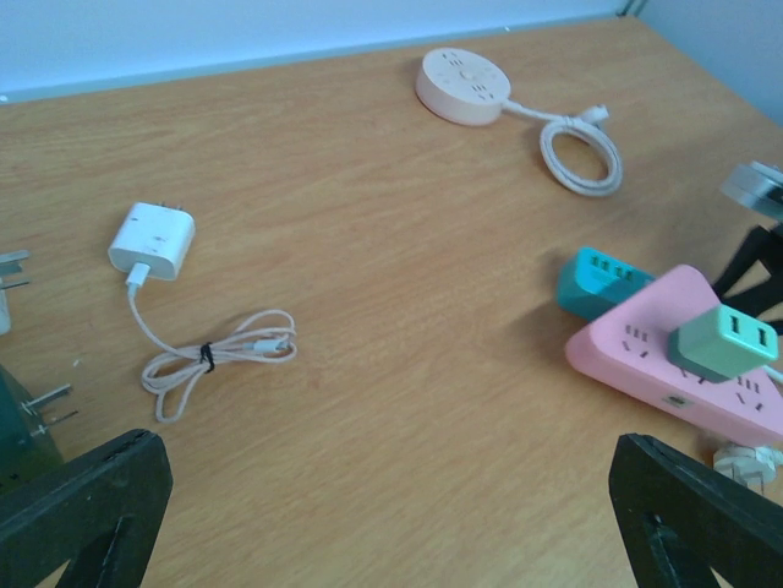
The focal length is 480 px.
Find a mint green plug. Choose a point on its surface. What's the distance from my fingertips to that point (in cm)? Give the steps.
Where the fingertips would meet: at (390, 460), depth ≈ 9.5 cm
Mint green plug: at (724, 343), depth ≈ 27.5 cm
Forward = object depth - fingertip depth = 27.5 - 9.5 = 18.0 cm
Right of the fingertips ≈ 19.5 cm
Down from the fingertips ≈ -0.3 cm
Total distance = √(forward² + right² + down²) = √(18.0² + 19.5² + (-0.3)²) = 26.5 cm
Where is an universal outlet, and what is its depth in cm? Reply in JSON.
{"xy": [618, 349], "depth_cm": 31.0}
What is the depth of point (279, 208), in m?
0.389
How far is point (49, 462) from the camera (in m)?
0.231
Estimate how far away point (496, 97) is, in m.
0.503
